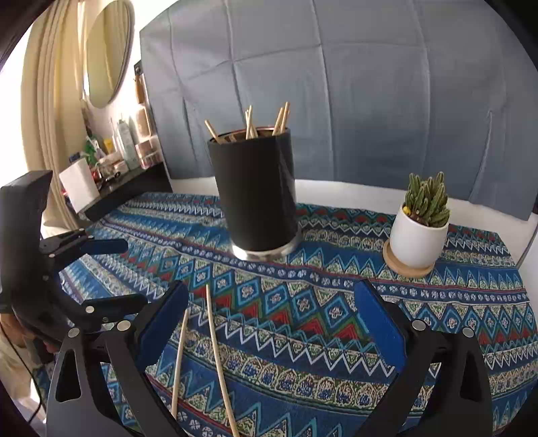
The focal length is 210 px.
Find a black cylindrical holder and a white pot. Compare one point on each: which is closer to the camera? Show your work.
Black cylindrical holder: pixel (255, 178), depth: about 22.9 cm
White pot: pixel (417, 244), depth: about 19.4 cm
Comparison: 19.4 < 22.9
Closer to the camera: white pot
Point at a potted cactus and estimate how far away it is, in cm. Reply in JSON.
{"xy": [421, 222], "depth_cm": 19.5}
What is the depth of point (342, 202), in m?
0.458
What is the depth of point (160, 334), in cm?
7.2
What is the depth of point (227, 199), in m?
0.261
